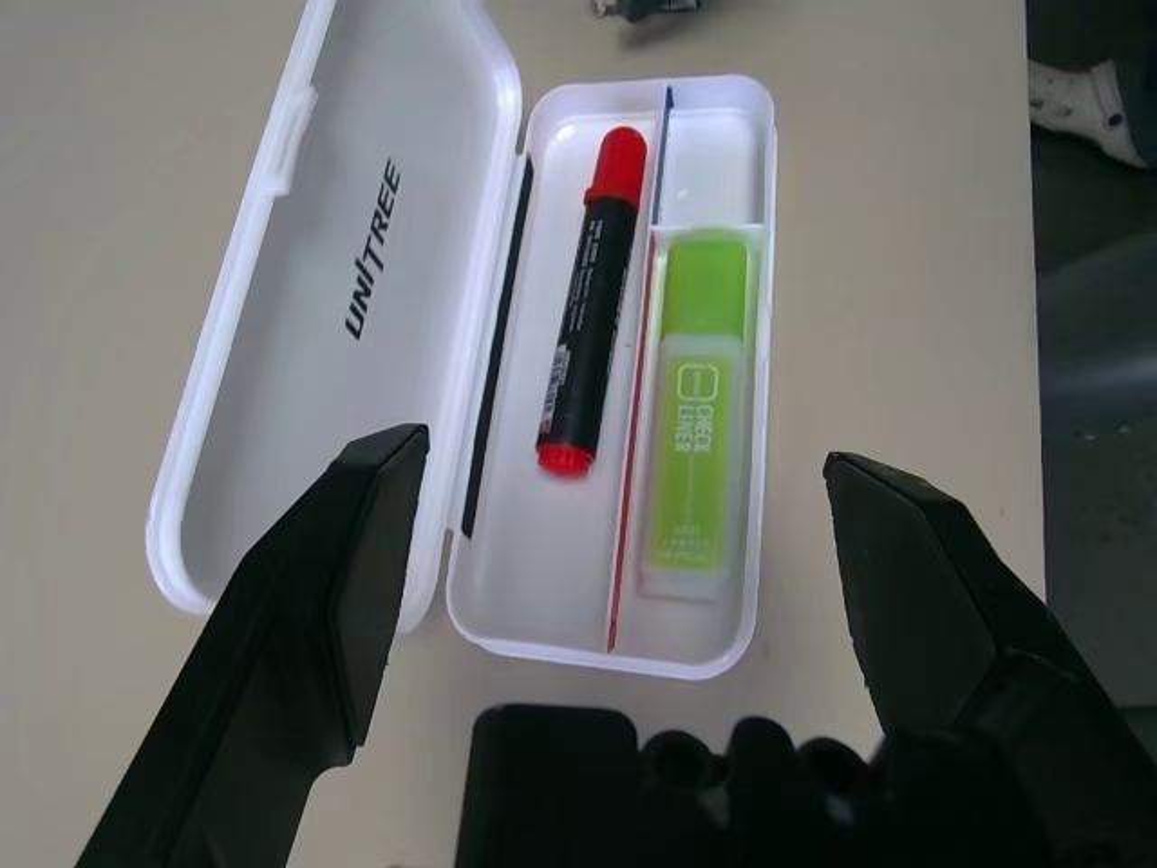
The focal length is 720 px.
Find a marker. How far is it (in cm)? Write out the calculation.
Position in the image: (586, 301)
Edges: (568, 297), (619, 307)
Apparent size = sqrt((619 - 568)**2 + (307 - 297)**2) = 52 px
Physical size ~ 1.7 cm
Depth = focal length * physical size / apparent size = 720 * 1.7 / 52 = 23.5 cm
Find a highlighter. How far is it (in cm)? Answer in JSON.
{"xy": [696, 418], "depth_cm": 20.9}
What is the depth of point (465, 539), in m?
0.22
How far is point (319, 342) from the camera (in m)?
0.18
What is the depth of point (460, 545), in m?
0.21
